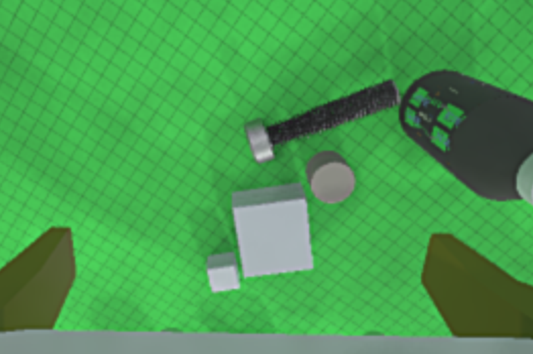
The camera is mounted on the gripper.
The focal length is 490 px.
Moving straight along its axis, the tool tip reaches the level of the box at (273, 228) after 197 millimetres.
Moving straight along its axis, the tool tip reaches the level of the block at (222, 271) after 205 millimetres.
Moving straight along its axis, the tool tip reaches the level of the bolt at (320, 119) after 206 millimetres.
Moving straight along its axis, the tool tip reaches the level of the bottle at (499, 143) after 109 millimetres.
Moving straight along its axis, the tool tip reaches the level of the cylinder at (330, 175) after 200 millimetres.
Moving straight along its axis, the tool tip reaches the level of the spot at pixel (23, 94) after 231 millimetres.
